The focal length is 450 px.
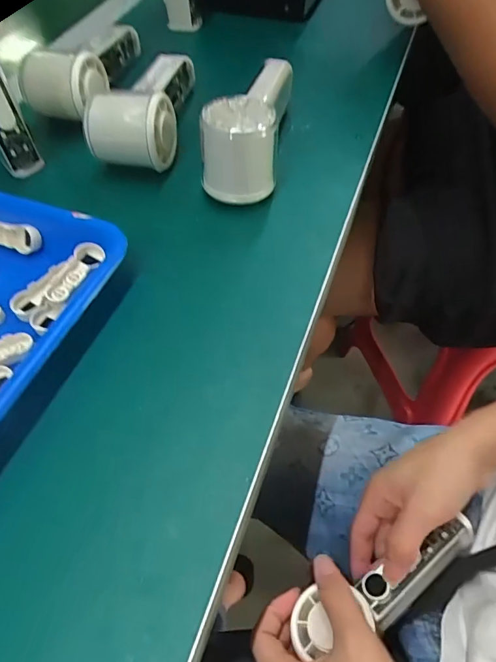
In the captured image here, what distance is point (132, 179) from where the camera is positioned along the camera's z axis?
363mm

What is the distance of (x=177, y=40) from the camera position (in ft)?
1.684

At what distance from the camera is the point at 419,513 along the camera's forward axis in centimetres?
31.2

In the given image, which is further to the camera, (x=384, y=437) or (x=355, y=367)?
(x=355, y=367)

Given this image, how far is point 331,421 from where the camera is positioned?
0.474 m

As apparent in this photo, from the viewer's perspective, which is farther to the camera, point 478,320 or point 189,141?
point 478,320

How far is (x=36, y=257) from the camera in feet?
1.074

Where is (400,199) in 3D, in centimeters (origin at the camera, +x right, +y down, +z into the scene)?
(21.0, -18.1, 61.9)

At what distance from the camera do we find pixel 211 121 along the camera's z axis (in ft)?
0.996

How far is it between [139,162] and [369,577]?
364 millimetres

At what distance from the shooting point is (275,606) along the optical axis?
319 millimetres

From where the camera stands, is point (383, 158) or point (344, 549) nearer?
point (344, 549)

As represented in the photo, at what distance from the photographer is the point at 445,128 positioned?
563mm

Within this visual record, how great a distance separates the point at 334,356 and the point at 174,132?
0.791m

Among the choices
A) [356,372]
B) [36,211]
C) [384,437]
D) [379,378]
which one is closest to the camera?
[36,211]

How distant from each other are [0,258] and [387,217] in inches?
19.15

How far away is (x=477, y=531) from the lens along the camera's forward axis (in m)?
0.351

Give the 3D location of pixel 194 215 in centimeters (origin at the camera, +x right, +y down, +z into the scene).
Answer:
(-4.2, -9.0, 35.1)

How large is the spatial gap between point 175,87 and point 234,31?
0.559 ft

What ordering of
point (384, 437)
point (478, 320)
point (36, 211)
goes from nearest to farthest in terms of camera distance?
point (36, 211)
point (384, 437)
point (478, 320)

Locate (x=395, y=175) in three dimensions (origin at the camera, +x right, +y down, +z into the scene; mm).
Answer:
(196, -208, 600)

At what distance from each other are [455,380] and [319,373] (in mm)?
341

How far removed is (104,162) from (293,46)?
288 millimetres
